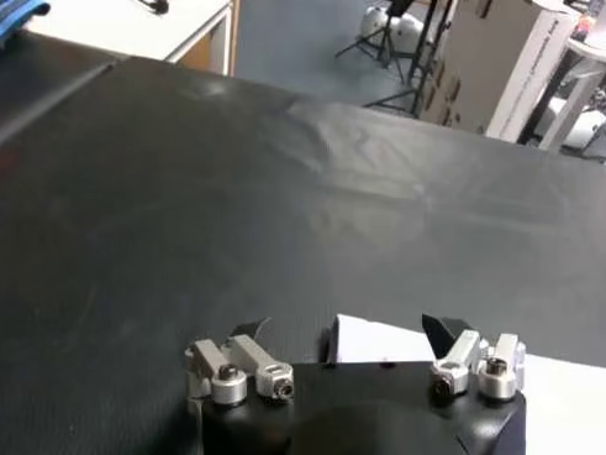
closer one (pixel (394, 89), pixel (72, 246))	Pixel (72, 246).
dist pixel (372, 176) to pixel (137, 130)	226 mm.
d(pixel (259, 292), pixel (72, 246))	124 mm.
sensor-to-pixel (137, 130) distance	389 mm.
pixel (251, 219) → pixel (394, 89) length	2741 mm.
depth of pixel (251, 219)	321 mm.
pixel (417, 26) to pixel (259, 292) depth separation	2943 mm.
